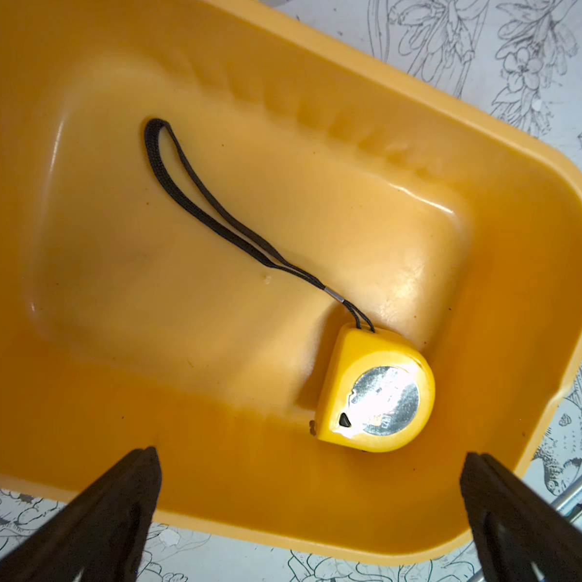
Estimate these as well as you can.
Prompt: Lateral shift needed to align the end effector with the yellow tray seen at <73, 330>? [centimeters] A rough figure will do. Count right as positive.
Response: -12

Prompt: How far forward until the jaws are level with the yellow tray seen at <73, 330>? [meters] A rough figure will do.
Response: 0.07

